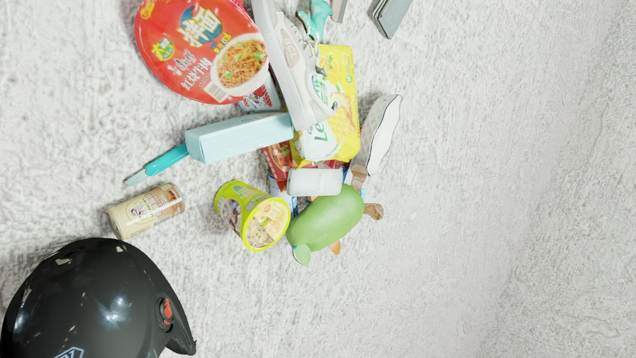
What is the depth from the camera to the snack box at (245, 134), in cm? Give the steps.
Edge pixels: (186, 151), (291, 122)
True span across the line of sight: about 18.8 cm
Apparent span = sqrt((291 - 186)^2 + (151 - 122)^2) = 109 px
Focal length: about 460 px
Distance = focal length * true span / apparent span = 460 * 18.8 / 109 = 79.3 cm
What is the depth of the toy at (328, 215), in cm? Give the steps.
Edge pixels: (307, 168), (307, 266)
True span across the line of sight: about 21.6 cm
Apparent span = 266 - 168 = 98 px
Distance = focal length * true span / apparent span = 460 * 21.6 / 98 = 101.4 cm
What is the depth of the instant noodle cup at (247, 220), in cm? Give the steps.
Edge pixels: (228, 181), (278, 240)
True span across the line of sight: about 14.9 cm
Apparent span = sqrt((278 - 228)^2 + (240 - 181)^2) = 77 px
Distance = focal length * true span / apparent span = 460 * 14.9 / 77 = 89.0 cm
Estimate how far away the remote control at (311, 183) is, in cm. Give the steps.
Edge pixels: (286, 182), (342, 182)
True span across the line of sight: about 11.1 cm
Apparent span = 342 - 286 = 56 px
Distance = focal length * true span / apparent span = 460 * 11.1 / 56 = 91.2 cm
